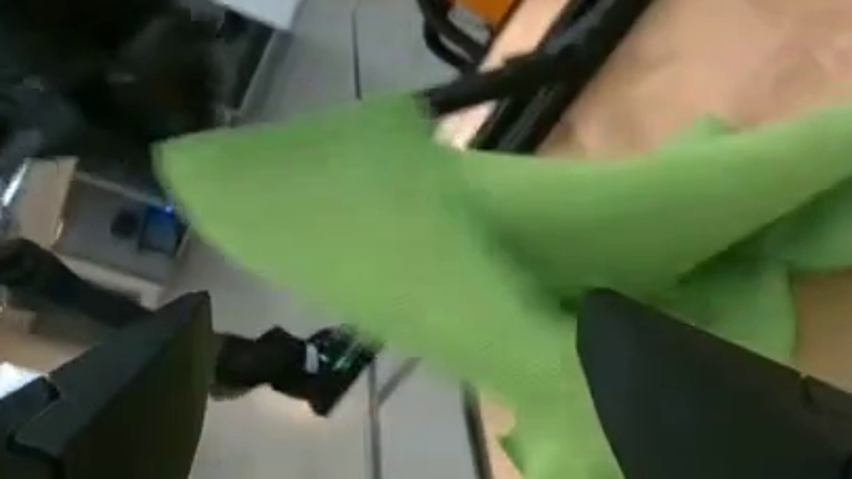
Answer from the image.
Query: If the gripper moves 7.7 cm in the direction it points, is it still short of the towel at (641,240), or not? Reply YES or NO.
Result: YES
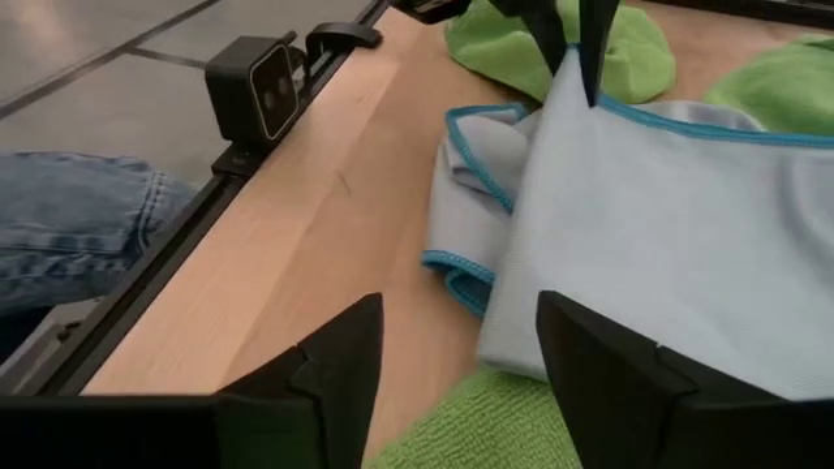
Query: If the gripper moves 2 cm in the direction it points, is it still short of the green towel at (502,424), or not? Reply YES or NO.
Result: NO
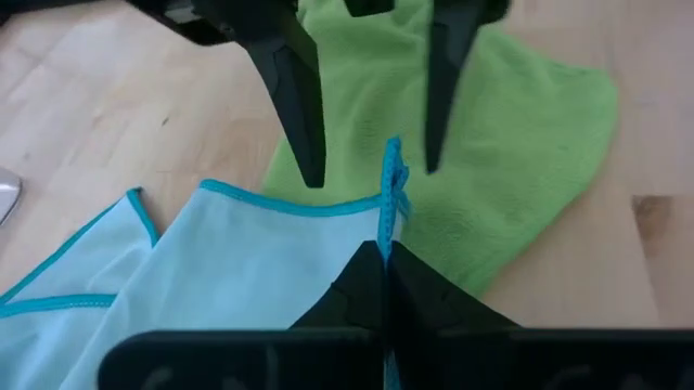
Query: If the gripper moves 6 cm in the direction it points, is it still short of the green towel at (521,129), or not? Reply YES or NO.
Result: YES
